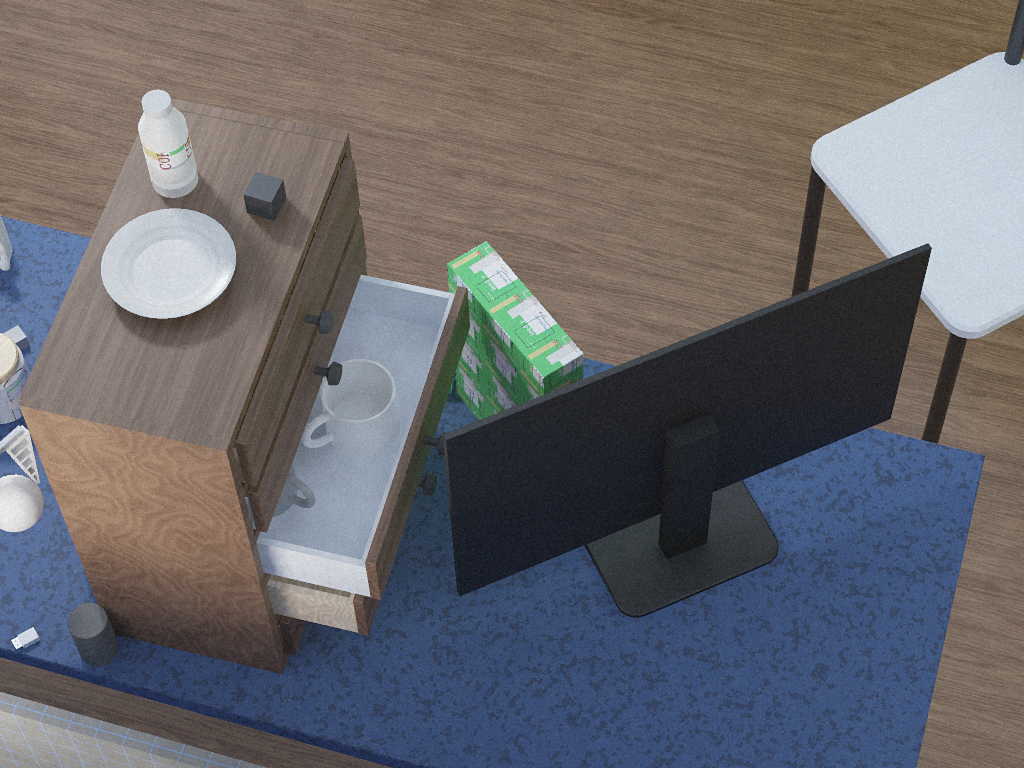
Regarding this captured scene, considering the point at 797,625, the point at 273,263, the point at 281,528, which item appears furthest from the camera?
the point at 797,625

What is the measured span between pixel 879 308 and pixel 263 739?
1459mm

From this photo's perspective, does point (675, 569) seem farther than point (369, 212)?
No

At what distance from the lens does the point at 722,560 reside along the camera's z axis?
8.877 feet

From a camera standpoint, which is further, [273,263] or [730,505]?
[730,505]

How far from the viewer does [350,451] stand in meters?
2.541

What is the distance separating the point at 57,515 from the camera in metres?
2.770

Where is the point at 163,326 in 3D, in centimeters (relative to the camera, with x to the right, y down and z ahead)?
(-36.4, -6.0, 228.3)

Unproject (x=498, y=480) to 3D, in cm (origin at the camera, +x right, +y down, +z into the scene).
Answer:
(-1.5, 10.7, 241.8)

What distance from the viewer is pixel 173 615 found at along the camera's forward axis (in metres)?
2.582

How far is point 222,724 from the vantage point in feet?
11.529

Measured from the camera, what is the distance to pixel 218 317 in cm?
228.8

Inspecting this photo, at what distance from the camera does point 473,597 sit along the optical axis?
2.696 meters

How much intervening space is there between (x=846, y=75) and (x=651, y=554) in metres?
1.768

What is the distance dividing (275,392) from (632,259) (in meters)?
1.775

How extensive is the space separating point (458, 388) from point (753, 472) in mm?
411

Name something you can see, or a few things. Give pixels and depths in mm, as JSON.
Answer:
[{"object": "cube", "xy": [264, 196], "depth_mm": 2331}, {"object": "mug", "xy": [358, 410], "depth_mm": 2578}]

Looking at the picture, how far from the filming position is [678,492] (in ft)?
8.438
